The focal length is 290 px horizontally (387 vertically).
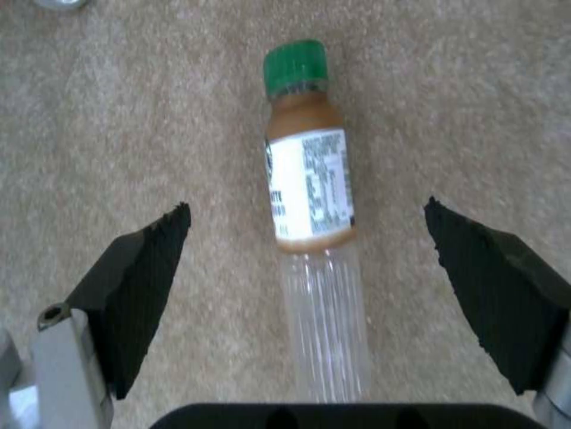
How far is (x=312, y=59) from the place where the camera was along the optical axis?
0.604 ft

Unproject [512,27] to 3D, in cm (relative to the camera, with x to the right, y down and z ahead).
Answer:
(15.0, -9.5, 19.0)

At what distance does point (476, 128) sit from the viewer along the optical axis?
198mm

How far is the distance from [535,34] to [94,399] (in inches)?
10.53

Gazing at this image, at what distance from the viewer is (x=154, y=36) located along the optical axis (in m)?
0.225

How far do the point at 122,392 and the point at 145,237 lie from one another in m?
0.035

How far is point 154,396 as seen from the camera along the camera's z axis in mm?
268

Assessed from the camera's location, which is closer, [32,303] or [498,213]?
[498,213]

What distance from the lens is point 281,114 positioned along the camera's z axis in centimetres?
18.5

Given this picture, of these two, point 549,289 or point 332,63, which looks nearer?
point 549,289

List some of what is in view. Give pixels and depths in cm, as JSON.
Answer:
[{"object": "bottle", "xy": [312, 196], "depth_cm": 18.0}]

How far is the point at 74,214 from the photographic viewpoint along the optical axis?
25.6 cm

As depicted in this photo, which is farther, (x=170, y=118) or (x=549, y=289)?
(x=170, y=118)

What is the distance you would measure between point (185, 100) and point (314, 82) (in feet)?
0.356

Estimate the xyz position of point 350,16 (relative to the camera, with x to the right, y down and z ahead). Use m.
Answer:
(0.046, -0.107, 0.205)

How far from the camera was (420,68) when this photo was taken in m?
0.200

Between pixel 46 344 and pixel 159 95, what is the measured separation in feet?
0.659

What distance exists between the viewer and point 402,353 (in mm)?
224
